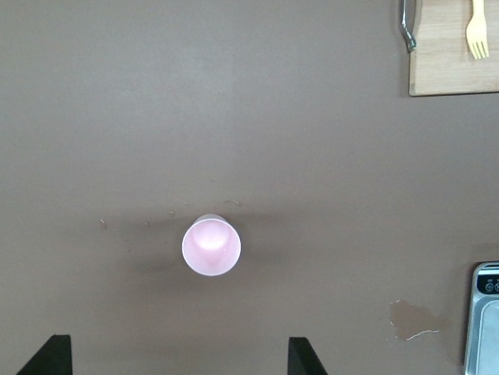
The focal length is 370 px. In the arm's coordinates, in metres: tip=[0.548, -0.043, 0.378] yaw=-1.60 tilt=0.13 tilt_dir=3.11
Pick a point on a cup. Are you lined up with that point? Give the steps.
Cup: pixel (212, 244)
Spot straight below the gripper: (197, 191)
Error right in the image: about 0.019 m
Error up in the image: about -0.079 m
Image right, in the arm's axes = (cos(yaw), sin(yaw)) = (cos(-1.60), sin(-1.60)) = (-0.029, -1.000)
Image up, in the arm's axes = (-sin(yaw), cos(yaw)) = (1.000, -0.029)
Move = error right * image right + error up * image up = 0.019 * (-0.029, -1.000) + (-0.079) * (1.000, -0.029) = (-0.080, -0.017) m
New position = tip + move = (0.548, -0.043) + (-0.080, -0.017) = (0.468, -0.060) m
Length of the move = sqrt((-0.080)^2 + (-0.017)^2) = 0.082 m
Lined up (within 0.02 m)? 0.082 >= 0.02, so no
